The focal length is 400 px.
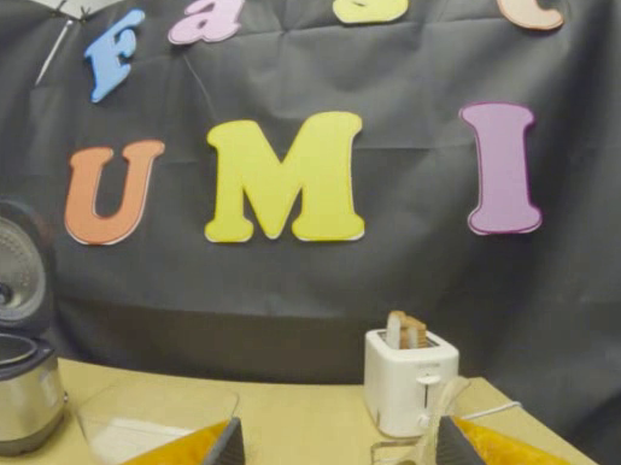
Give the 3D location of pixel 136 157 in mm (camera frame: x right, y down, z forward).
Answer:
(-451, -234, 956)

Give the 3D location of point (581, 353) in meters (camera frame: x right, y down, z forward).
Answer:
(0.560, 0.265, 0.642)

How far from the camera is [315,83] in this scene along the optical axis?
33.97 inches

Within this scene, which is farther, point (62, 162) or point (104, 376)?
point (62, 162)

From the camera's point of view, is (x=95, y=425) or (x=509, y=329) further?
(x=509, y=329)

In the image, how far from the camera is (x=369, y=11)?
0.864 m

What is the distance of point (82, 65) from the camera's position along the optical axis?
3.538 feet

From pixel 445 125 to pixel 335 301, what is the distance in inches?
18.55

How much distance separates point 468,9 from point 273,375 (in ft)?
3.630

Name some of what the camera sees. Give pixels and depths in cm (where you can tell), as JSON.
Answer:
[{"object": "white toaster", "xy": [409, 382], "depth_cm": 51.6}, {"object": "wooden spoon", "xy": [426, 448]}]

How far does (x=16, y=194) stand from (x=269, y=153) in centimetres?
88.4

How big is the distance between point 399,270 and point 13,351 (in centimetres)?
69.8

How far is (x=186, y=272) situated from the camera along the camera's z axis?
2.855ft

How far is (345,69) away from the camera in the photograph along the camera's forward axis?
852 mm

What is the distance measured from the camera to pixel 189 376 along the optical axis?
866 millimetres

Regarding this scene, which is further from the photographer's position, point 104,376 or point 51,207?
point 51,207

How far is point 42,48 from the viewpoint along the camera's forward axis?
109.4 centimetres

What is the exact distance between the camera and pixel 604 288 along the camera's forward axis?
0.642 m
